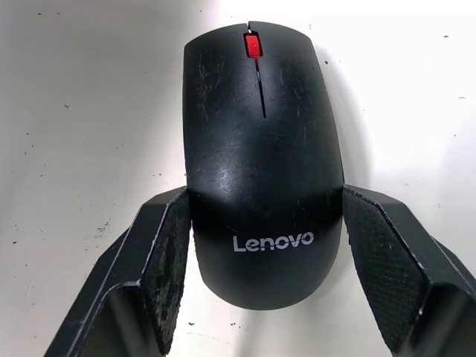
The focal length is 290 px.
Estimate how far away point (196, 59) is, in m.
0.117
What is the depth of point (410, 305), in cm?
6.2
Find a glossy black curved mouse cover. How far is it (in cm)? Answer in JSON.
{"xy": [265, 180], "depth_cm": 9.5}
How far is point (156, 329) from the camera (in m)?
0.065
